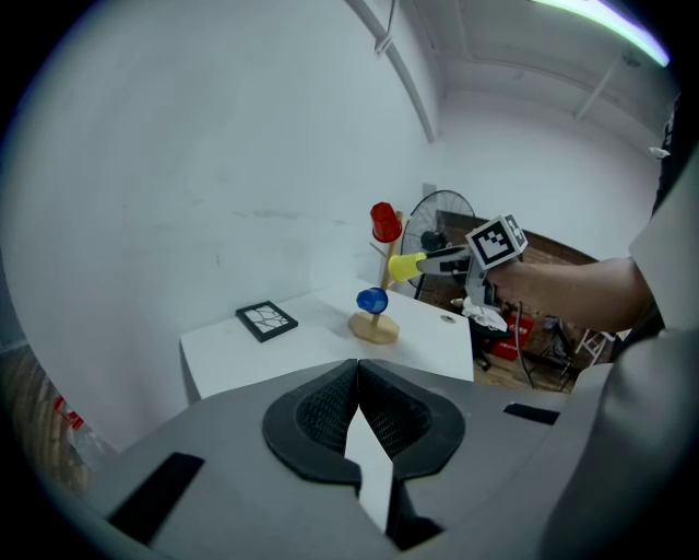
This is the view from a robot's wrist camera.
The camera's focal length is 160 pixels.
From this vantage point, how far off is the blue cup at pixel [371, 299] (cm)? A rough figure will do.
38 cm
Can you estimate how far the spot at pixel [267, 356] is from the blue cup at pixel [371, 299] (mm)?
266 mm
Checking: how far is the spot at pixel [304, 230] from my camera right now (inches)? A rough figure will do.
21 in
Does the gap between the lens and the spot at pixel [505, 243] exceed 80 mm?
Yes
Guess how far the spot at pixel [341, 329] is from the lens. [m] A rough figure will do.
0.46 m
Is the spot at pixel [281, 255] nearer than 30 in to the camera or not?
Yes
